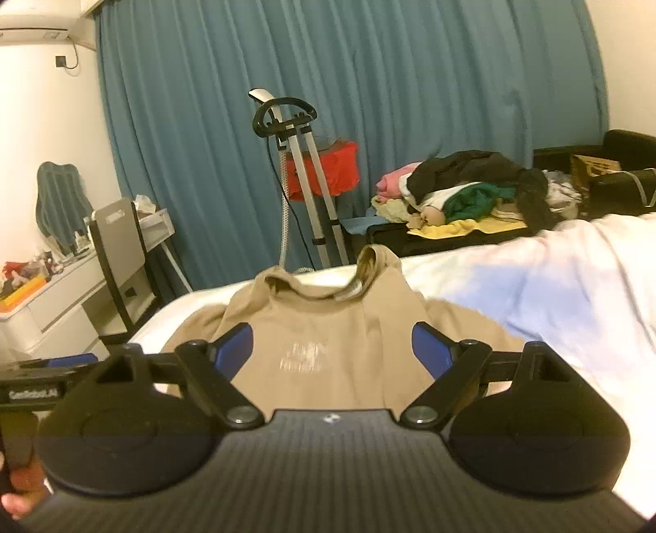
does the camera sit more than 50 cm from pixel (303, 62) yes
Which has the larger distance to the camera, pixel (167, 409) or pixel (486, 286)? pixel (486, 286)
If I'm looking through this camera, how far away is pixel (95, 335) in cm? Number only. 95.9
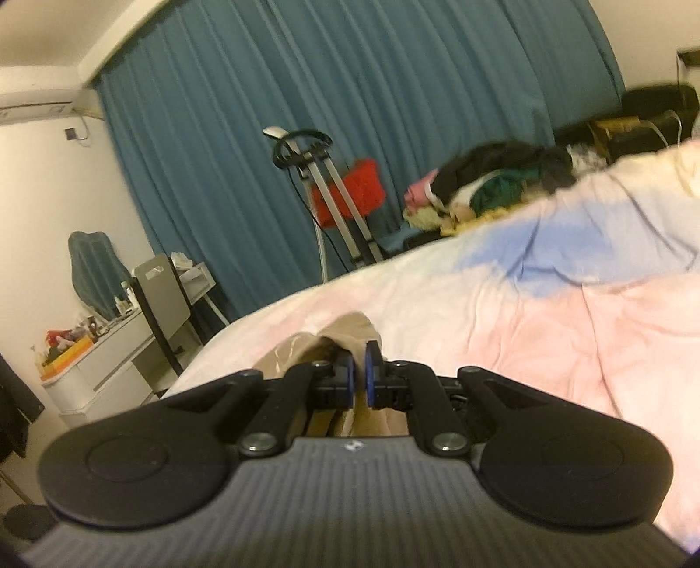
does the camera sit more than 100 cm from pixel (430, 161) yes
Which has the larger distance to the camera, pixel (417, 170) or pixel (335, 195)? pixel (417, 170)
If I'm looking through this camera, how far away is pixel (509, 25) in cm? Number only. 112.3
